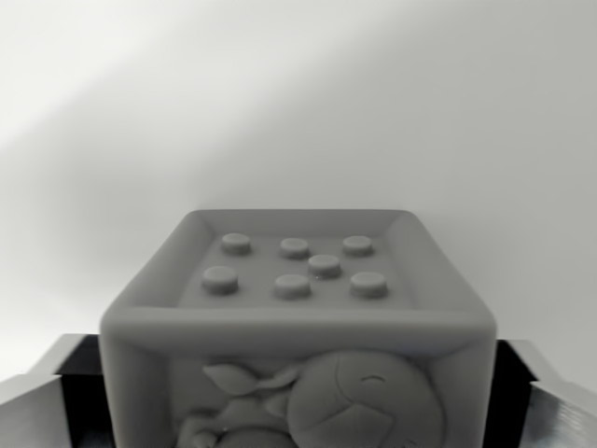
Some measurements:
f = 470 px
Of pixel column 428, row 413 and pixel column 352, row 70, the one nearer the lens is pixel column 428, row 413.
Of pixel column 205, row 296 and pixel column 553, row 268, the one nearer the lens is pixel column 205, row 296.
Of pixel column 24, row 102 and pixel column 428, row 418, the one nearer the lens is pixel column 428, row 418.
